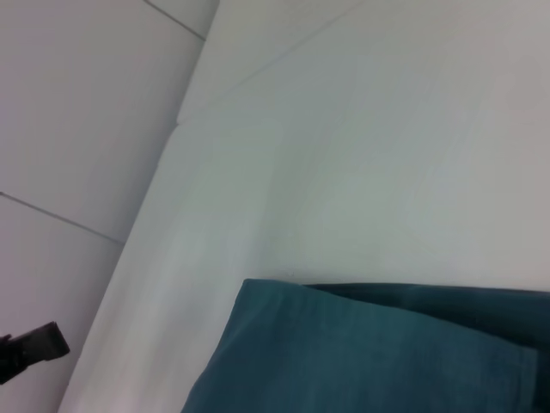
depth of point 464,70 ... 31.8 centimetres
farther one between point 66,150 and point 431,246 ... Point 66,150
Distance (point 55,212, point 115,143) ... 14.6 centimetres
